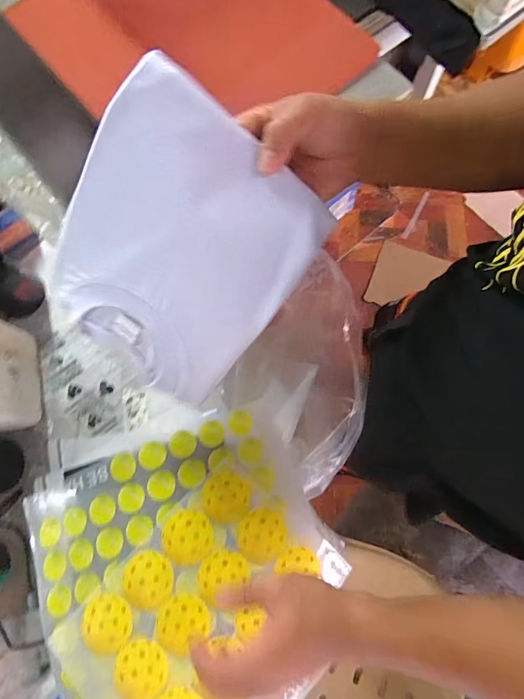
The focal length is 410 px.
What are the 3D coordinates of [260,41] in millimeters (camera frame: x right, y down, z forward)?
(-1, -488, 632)

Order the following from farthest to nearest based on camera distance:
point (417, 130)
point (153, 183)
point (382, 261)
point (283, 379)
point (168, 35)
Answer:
1. point (382, 261)
2. point (283, 379)
3. point (168, 35)
4. point (417, 130)
5. point (153, 183)

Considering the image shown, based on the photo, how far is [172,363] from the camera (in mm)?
378

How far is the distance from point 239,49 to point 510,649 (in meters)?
0.818

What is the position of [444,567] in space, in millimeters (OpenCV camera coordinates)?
(550, 652, 1212)

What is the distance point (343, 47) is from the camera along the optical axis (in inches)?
25.09

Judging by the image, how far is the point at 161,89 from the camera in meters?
0.282

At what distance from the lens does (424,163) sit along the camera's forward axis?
35.0 centimetres

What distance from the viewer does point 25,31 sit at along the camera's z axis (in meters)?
0.618

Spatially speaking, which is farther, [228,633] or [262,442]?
[262,442]

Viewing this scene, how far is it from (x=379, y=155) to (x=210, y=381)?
0.246 m

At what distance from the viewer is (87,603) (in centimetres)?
48.6

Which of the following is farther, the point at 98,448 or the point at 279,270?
the point at 98,448

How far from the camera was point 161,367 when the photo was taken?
0.388 meters

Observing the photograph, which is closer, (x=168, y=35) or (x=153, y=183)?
(x=153, y=183)

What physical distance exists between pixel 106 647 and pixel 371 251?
1322mm

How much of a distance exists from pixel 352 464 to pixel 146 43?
2.478ft

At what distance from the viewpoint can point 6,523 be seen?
1.919 feet

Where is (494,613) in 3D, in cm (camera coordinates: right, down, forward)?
(19.6, 22.1, 33.9)

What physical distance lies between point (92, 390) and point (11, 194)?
38.2 cm

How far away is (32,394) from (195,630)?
381 mm

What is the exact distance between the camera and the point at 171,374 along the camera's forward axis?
38.5 cm

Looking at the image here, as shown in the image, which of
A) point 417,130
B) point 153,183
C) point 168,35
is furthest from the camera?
point 168,35
